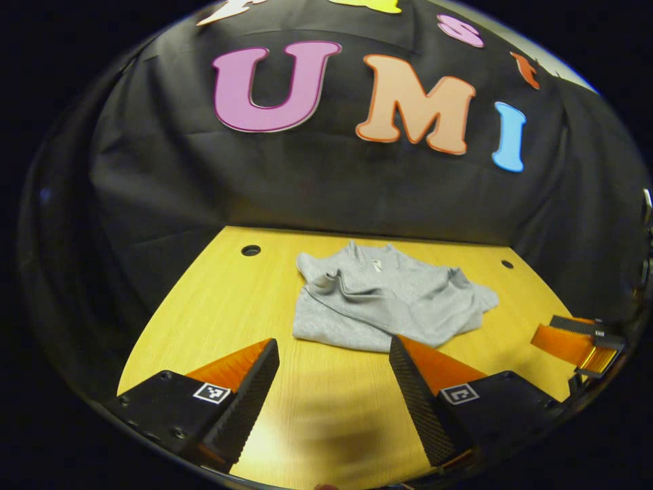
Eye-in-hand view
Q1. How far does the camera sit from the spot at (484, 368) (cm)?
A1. approx. 23.6 centimeters

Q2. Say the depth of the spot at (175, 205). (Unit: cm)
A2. approx. 53.6 centimeters

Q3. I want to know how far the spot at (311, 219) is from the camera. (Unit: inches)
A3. approx. 24.3 inches

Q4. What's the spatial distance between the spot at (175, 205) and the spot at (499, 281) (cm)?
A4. approx. 96.9 centimeters

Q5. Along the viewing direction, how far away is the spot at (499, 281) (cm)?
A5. approx. 45.5 centimeters

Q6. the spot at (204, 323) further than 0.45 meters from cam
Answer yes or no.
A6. no

